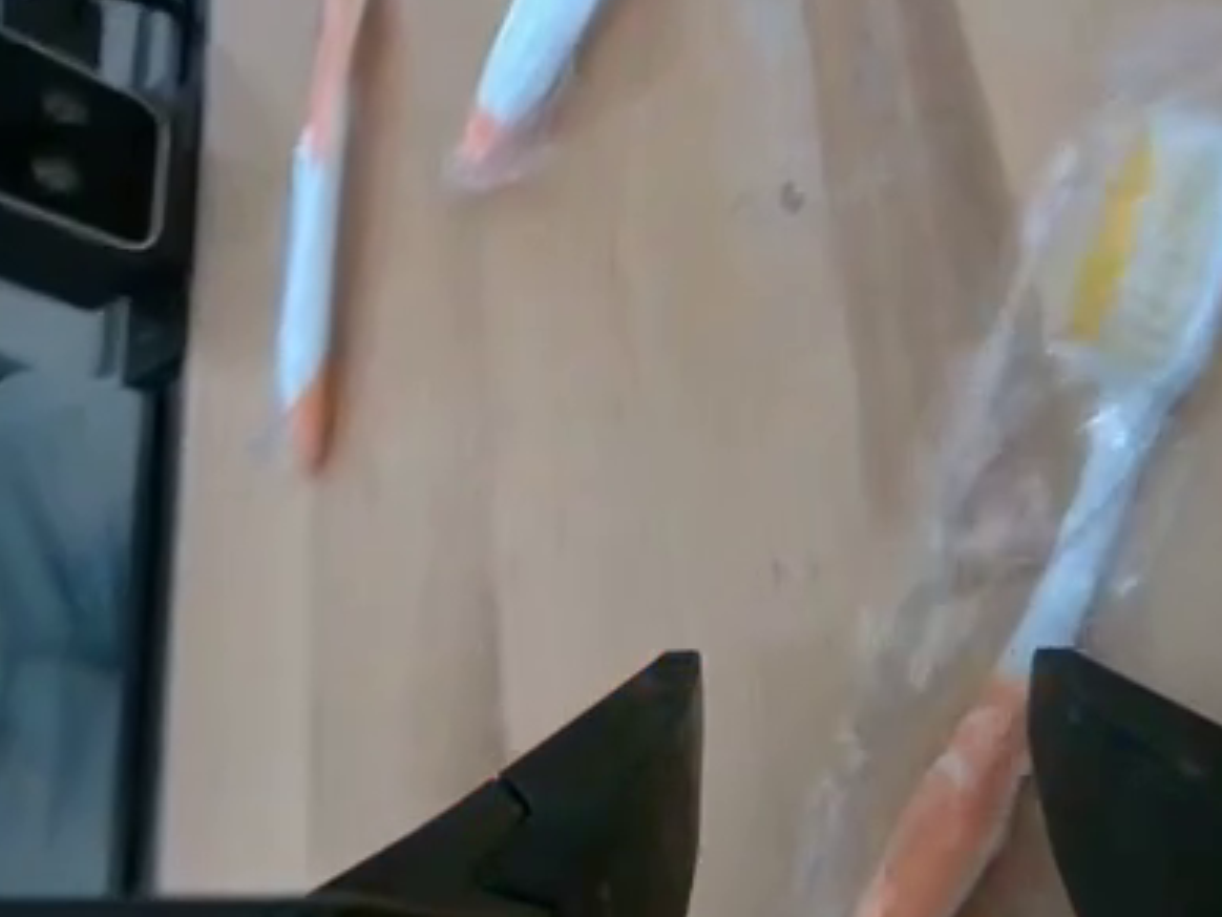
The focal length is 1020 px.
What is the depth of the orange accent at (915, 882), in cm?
11.6
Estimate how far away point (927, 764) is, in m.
0.12
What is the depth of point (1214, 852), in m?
0.07
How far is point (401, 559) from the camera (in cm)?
17.8
